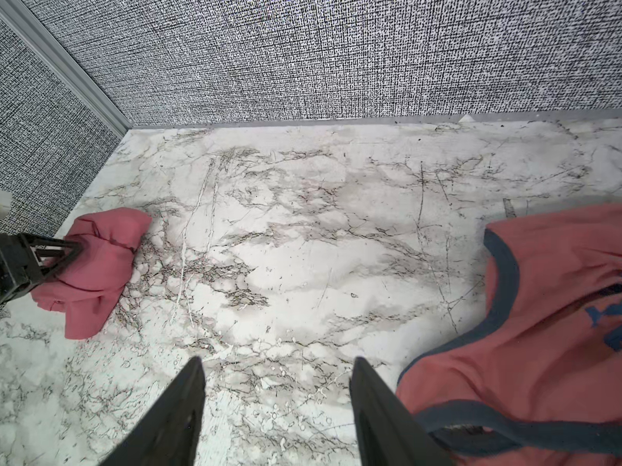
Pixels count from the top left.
**How far is pixel (x=516, y=251) from where the picture was taken?**
11.1in

**Estimate how far from the lens pixel (x=537, y=308) is.**
9.7in

**Compute the depth of pixel (x=517, y=208) in camera coordinates.**
13.5in

